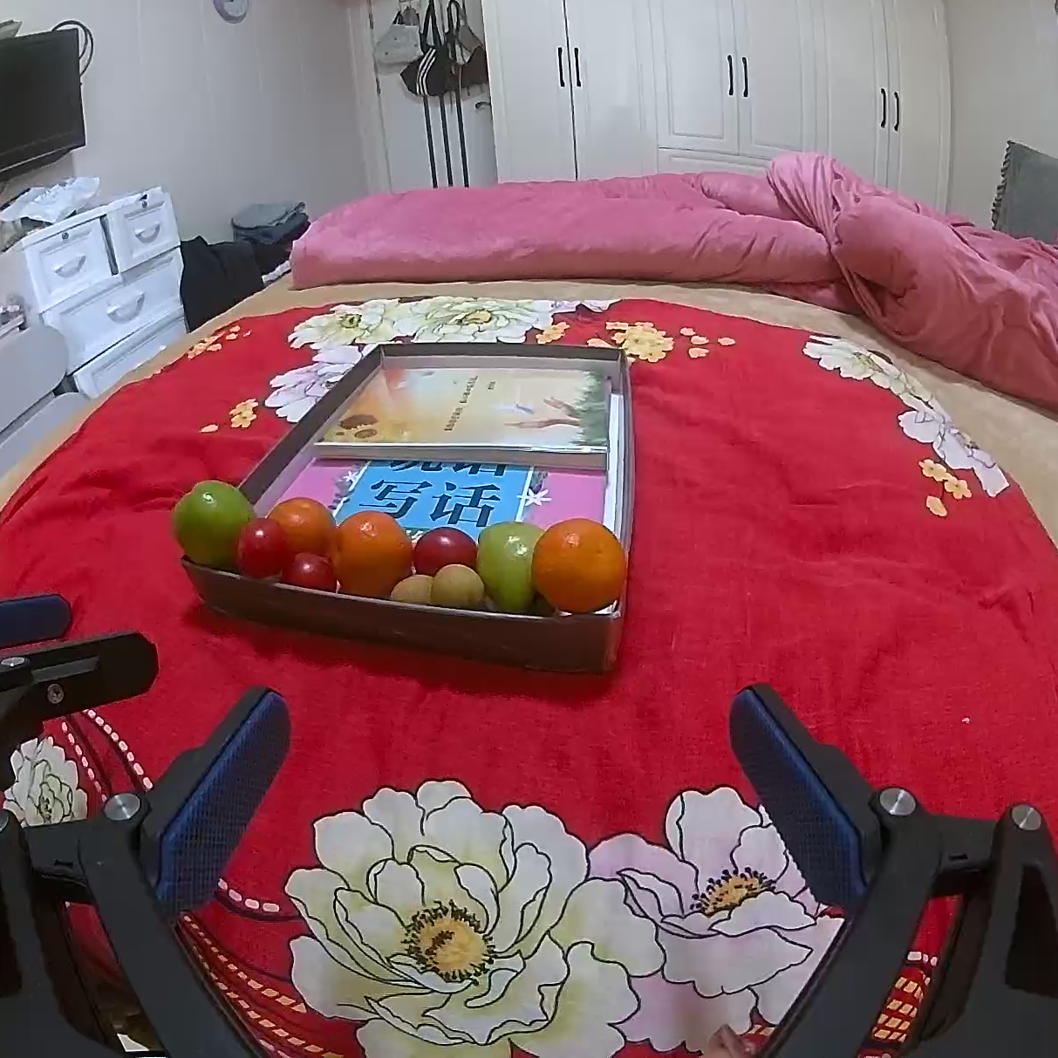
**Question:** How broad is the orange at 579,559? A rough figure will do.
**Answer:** approx. 0.04 metres

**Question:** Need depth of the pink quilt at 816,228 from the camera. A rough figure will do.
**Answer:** approx. 0.68 metres

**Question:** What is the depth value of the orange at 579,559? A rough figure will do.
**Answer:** approx. 0.20 metres

